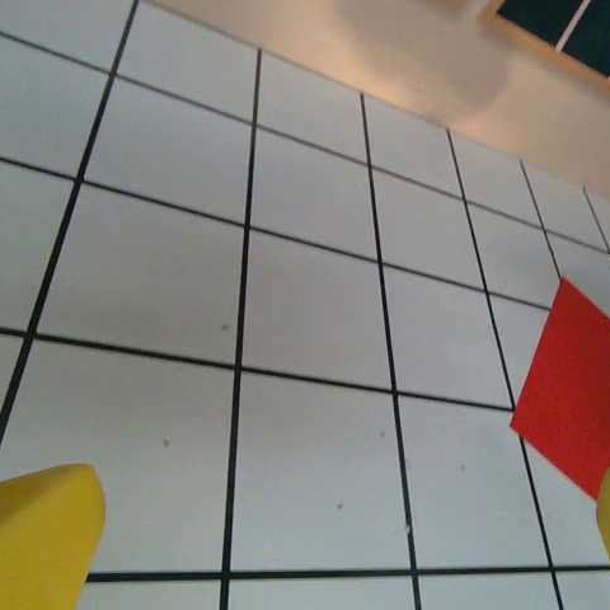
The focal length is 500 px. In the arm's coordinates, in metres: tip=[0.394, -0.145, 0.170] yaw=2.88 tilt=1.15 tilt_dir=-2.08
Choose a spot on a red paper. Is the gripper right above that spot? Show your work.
Red paper: at (600, 407)
Going straight down, the gripper lands at: (165, 586)
Error right in the image ~ 0.311 m
Error up in the image ~ 0.144 m
Image right, in the arm's axes = (cos(yaw), sin(yaw)) = (cos(2.88), sin(2.88)) = (-0.966, 0.259)
Image up, in the arm's axes = (-sin(yaw), cos(yaw)) = (-0.259, -0.966)
Move = error right * image right + error up * image up = 0.311 * (-0.966, 0.259) + 0.144 * (-0.259, -0.966) = (-0.338, -0.059) m
Target = tip + move = (0.394, -0.145) + (-0.338, -0.059) = (0.056, -0.204) m
Length of the move = sqrt((-0.338)**2 + (-0.059)**2) = 0.343 m
Lined up (within 0.02 m)? 0.343 >= 0.02, so no
